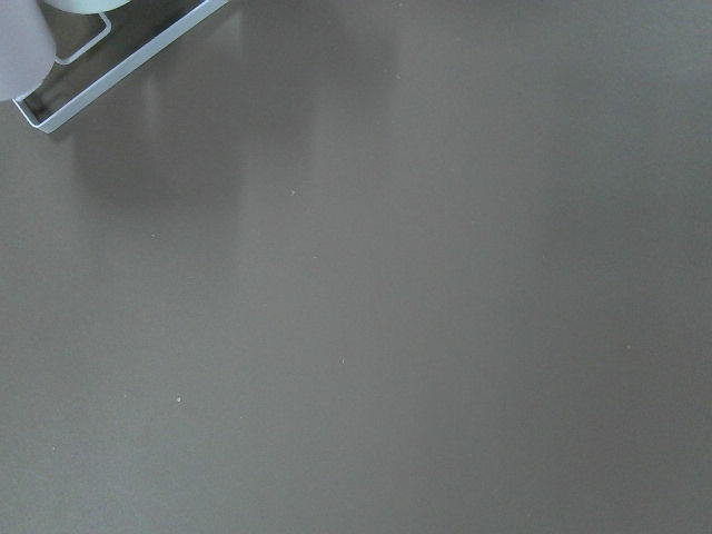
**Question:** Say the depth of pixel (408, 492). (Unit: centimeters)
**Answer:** Pixel (408, 492) has a depth from the camera of 36.1cm.

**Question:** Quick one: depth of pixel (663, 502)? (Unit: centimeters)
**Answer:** The distance between the lens and pixel (663, 502) is 35.9cm.

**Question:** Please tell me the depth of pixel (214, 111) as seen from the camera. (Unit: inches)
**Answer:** In this image, the depth of pixel (214, 111) is roughly 14.5in.

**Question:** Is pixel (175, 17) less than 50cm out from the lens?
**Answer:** Yep.

